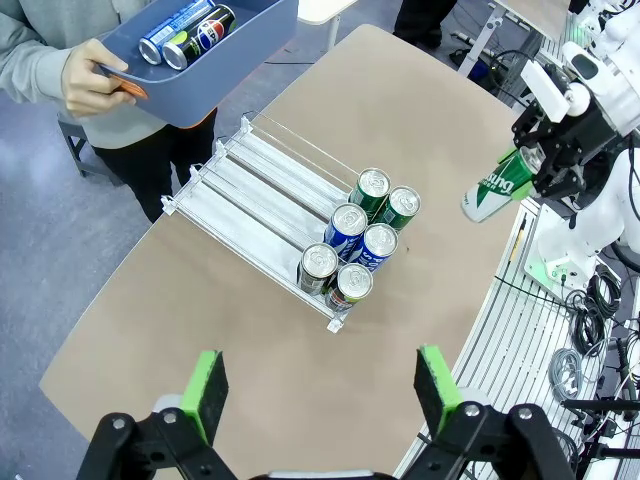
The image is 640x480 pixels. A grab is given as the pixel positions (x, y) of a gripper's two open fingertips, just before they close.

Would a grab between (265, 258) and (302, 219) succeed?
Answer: No

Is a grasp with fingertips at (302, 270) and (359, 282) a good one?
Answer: No

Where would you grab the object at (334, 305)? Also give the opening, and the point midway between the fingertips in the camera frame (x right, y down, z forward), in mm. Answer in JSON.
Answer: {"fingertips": [[352, 315], [358, 260]], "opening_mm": 85, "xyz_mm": [50, 66, 525]}

